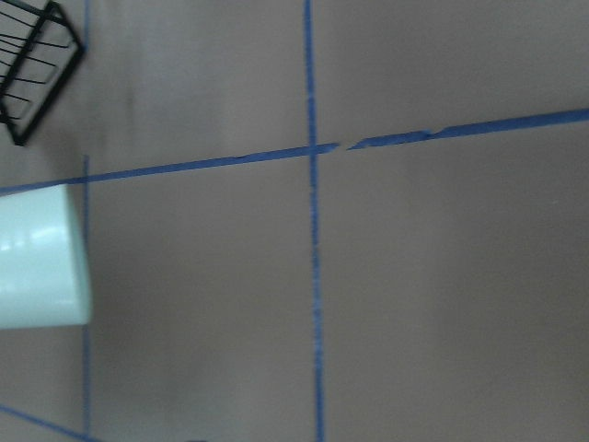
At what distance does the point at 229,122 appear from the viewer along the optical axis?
0.52 meters

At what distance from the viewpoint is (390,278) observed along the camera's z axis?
41.4 cm

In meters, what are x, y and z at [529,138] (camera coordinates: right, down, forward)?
(0.197, -0.068, 0.358)

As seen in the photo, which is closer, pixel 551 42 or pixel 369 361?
pixel 551 42

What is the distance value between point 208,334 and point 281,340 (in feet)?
0.35

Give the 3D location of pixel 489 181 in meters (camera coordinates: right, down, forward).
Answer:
(0.170, -0.033, 0.373)

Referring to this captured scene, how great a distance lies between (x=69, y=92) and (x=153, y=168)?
0.25 meters

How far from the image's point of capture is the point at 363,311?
427mm

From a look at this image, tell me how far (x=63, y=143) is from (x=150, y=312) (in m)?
0.33

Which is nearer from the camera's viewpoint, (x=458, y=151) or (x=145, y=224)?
(x=458, y=151)

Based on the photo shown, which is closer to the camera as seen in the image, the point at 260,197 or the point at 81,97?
the point at 260,197

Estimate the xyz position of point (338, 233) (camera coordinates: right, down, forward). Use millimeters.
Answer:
(44, 14, 444)

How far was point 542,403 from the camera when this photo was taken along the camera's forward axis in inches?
13.64

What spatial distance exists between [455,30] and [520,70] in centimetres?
7.1

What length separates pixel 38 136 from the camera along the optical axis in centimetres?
73.7

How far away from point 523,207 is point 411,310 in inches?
5.28

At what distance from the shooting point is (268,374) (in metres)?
0.48

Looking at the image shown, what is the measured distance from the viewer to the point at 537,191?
0.35 metres

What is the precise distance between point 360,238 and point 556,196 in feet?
0.57

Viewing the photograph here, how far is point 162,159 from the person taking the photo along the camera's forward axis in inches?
22.85

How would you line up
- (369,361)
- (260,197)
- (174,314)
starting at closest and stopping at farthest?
(369,361) → (260,197) → (174,314)

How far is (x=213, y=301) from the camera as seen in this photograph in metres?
0.53

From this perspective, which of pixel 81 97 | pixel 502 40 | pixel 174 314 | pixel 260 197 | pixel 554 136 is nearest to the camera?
pixel 554 136
